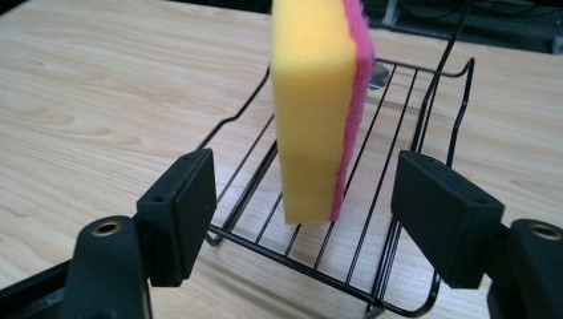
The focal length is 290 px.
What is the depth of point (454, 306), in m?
0.167
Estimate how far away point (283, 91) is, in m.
0.091
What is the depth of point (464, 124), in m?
0.247
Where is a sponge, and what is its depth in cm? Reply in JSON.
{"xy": [312, 113], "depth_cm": 9.6}
